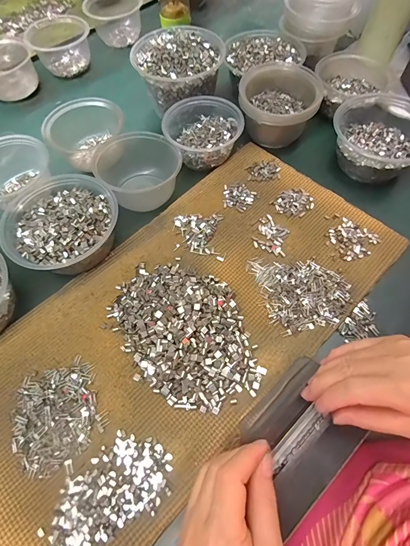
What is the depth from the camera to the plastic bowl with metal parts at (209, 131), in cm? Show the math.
Edge pixels: (161, 126), (244, 126)
Physical span parallel to the image plane ≈ 12.8 cm
Apparent span = 244 - 161 = 83 px
Focal length ≈ 300 px
Depth = focal length * physical span / apparent span = 300 * 12.8 / 83 = 46.3 cm
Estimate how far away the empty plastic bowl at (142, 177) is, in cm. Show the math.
Edge pixels: (92, 165), (182, 165)
Physical span parallel to the image plane ≈ 12.8 cm
Apparent span = 182 - 92 = 90 px
Depth = focal length * physical span / apparent span = 300 * 12.8 / 90 = 42.7 cm
